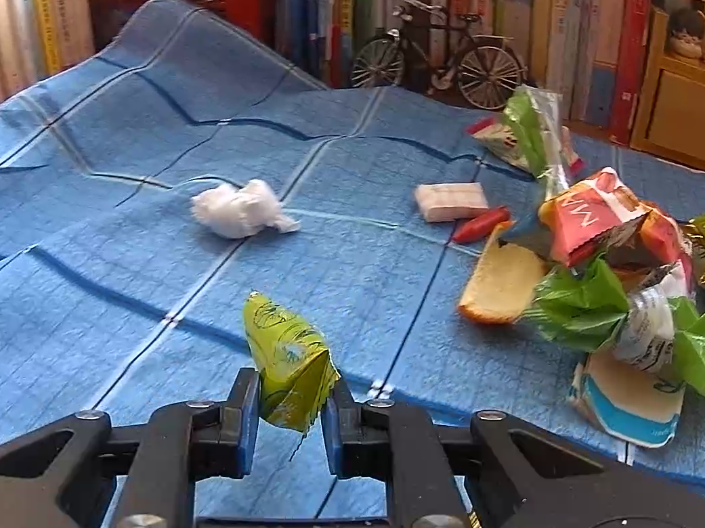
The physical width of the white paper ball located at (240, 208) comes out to 2.8 centimeters.
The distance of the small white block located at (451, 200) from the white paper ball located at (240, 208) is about 12.1 centimeters.
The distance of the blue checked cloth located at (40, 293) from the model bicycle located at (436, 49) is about 40.0 centimeters.
